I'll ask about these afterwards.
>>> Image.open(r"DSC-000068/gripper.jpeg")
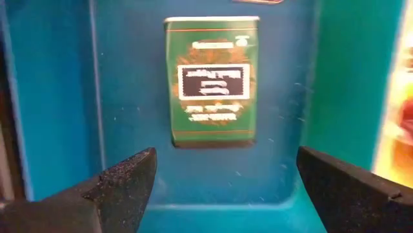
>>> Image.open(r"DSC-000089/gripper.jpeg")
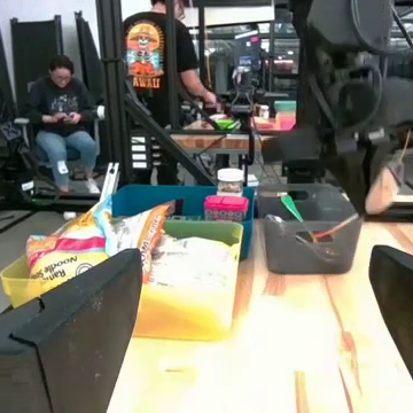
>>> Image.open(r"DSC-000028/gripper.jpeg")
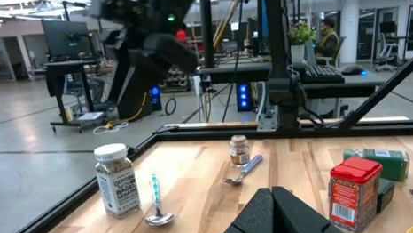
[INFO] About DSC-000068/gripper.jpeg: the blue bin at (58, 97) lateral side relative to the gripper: left
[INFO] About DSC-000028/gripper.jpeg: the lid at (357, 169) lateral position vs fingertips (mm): right: 134
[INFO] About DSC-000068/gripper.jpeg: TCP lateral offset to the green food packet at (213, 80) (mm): left: 7
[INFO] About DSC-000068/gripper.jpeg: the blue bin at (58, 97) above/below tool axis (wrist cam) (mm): up: 20
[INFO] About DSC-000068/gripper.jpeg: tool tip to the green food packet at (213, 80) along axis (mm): 39
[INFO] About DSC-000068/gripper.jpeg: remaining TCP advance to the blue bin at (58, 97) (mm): 42
